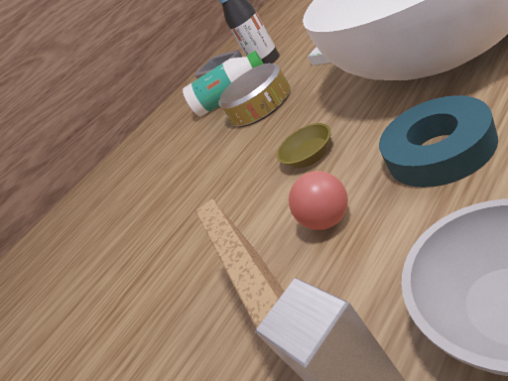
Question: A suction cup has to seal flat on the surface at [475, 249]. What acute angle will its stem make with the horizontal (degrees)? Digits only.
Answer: 45

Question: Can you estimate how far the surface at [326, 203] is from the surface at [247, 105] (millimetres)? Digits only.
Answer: 230

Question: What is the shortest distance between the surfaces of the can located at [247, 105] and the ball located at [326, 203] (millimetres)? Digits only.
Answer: 190

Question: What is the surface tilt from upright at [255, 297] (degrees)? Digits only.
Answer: 90

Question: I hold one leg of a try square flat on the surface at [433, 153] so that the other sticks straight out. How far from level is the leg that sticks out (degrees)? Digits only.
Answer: 90

